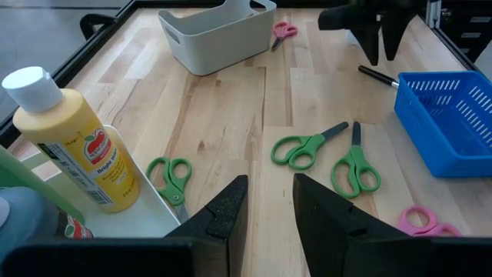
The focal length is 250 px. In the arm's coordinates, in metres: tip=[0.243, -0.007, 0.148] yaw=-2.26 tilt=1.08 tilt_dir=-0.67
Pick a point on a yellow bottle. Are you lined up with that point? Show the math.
Yellow bottle: pixel (73, 142)
Where the gripper would land if it went straight down: below the picture
Gap right in the picture ≈ -0.148 m
Gap up in the picture ≈ 0.068 m
Picture right, in the arm's axes = (cos(yaw), sin(yaw)) = (cos(-2.26), sin(-2.26)) = (-0.636, -0.772)
Picture up, in the arm's axes = (-sin(yaw), cos(yaw)) = (0.772, -0.636)
Move = gap right * picture right + gap up * picture up = -0.148 * (-0.636, -0.772) + 0.068 * (0.772, -0.636) = (0.147, 0.071) m
Target = tip + move = (0.243, -0.007) + (0.147, 0.071) = (0.390, 0.064) m
Length of the move = sqrt(0.147^2 + 0.071^2) = 0.163 m
Lined up (within 0.02 m)? 0.163 >= 0.02, so no
